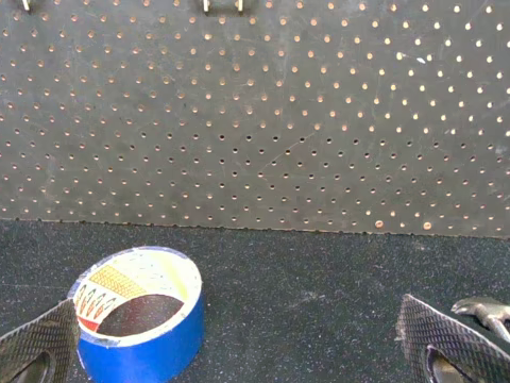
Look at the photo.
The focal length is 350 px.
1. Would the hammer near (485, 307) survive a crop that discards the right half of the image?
No.
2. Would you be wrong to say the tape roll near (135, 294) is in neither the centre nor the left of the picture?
Yes.
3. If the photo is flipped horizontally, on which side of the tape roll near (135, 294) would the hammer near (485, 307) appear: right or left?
Left.
